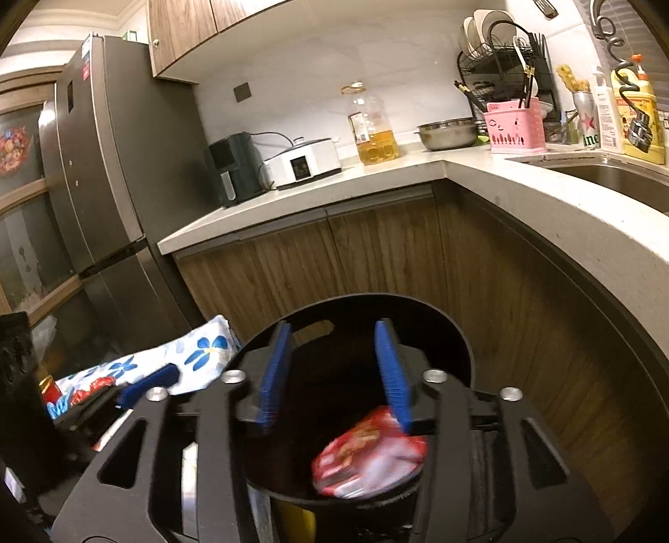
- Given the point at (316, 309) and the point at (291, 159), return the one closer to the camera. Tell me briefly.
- I'd say the point at (316, 309).
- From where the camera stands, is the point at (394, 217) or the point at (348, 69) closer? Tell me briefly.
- the point at (394, 217)
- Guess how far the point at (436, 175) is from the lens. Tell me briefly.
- Somewhere near 0.590 m.
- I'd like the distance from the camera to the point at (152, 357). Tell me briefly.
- The point at (152, 357) sits about 0.430 m away.
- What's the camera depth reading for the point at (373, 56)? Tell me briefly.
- I'd estimate 0.888 m.
